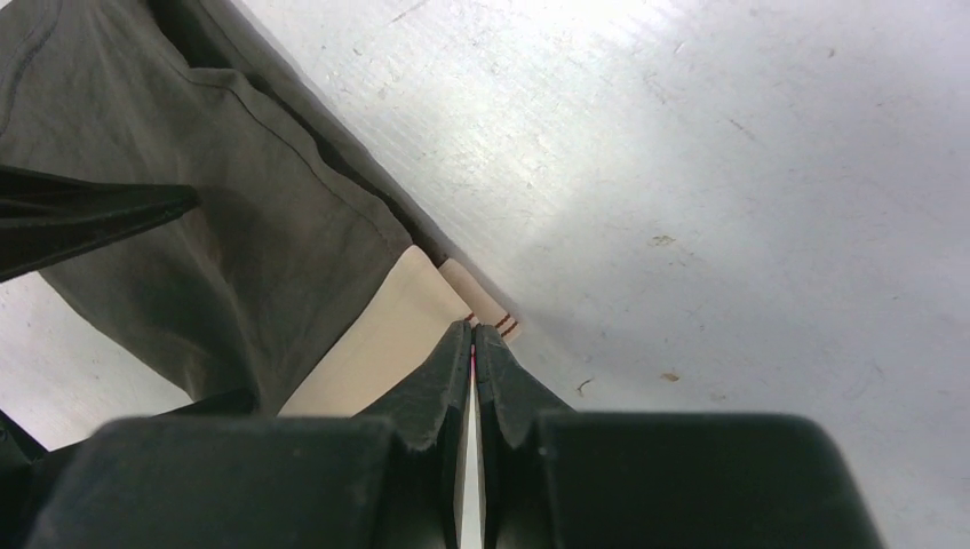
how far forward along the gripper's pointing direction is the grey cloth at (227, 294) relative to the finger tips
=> 0.037 metres
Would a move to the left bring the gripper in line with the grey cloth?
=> yes
